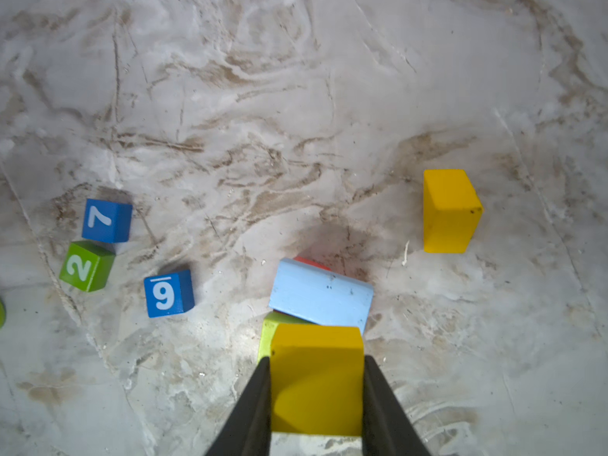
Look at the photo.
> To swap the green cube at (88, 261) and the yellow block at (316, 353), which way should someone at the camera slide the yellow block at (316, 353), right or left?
left
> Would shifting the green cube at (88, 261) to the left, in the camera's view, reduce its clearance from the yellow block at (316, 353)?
no
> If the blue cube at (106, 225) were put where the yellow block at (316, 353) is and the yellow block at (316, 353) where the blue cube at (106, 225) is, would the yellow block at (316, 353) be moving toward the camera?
no
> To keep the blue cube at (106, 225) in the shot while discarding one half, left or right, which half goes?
right
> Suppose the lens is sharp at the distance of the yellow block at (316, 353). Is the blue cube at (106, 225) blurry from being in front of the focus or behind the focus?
behind the focus
